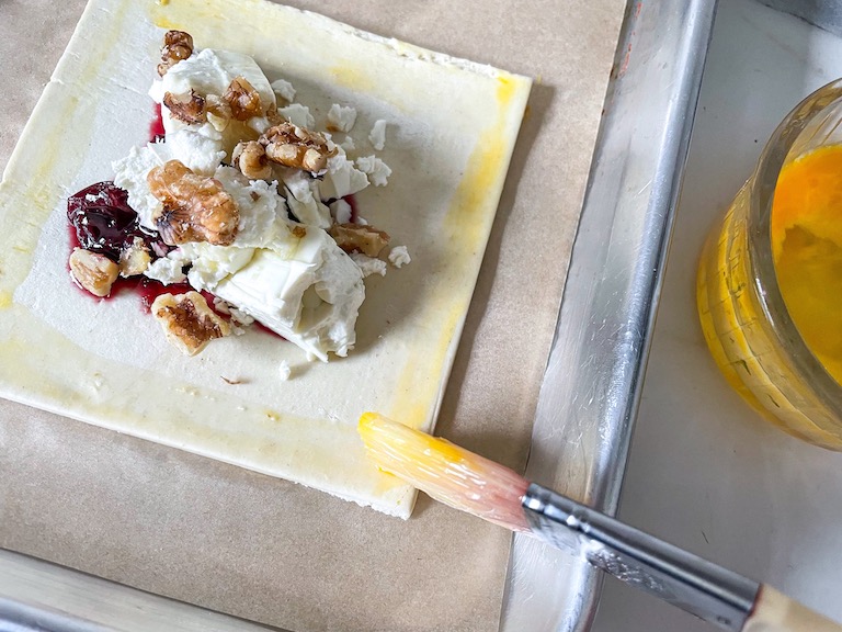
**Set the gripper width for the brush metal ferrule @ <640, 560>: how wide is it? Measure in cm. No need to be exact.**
1 centimetre.

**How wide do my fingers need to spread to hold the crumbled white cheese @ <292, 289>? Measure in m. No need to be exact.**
0.03 metres.

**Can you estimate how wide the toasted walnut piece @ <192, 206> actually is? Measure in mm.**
19 millimetres.

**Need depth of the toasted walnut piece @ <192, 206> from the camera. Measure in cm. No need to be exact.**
25 centimetres.

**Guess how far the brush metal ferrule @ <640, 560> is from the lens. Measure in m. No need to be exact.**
0.21 metres.

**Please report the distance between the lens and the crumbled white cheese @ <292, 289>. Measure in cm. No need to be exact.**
26 centimetres.

